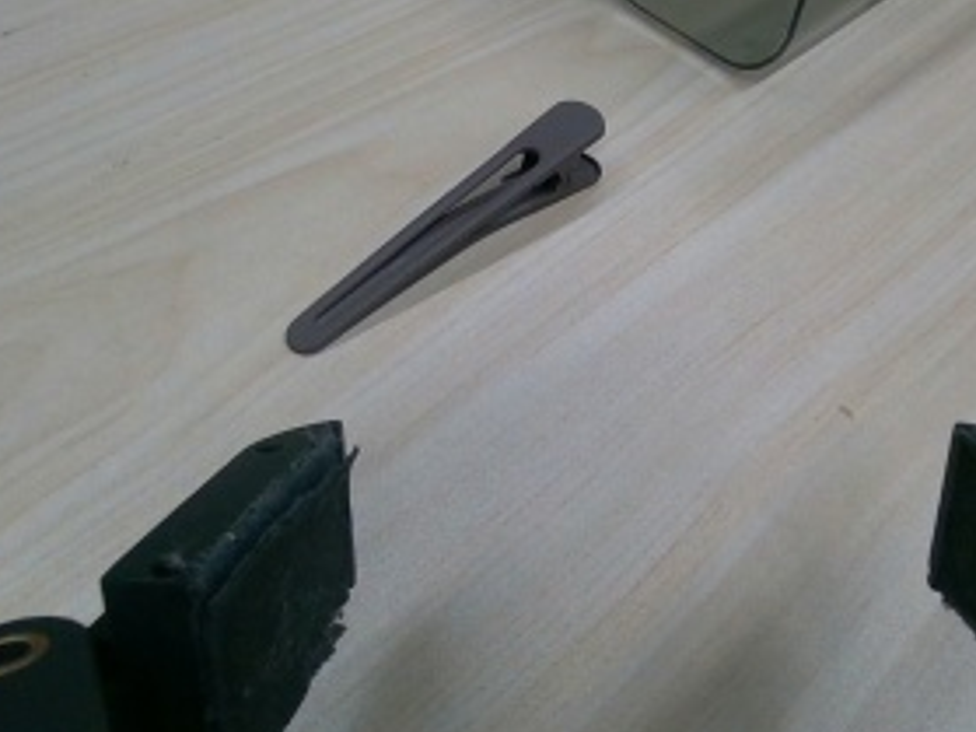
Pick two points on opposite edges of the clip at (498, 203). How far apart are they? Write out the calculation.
Actual size ~ 7.6 cm
Edge pixels: (313, 353), (602, 121)
Size in pixels = sqrt((602 - 313)**2 + (353 - 121)**2) = 371 px
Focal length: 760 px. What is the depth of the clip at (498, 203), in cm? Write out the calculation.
Distance = focal length * actual size / size in pixels = 760 * 7.6 / 371 = 15.6 cm
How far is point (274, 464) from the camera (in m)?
0.082
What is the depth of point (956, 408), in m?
0.147
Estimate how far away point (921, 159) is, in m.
0.184
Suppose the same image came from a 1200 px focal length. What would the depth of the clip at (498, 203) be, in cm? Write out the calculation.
Distance = focal length * actual size / size in pixels = 1200 * 7.6 / 371 = 24.6 cm
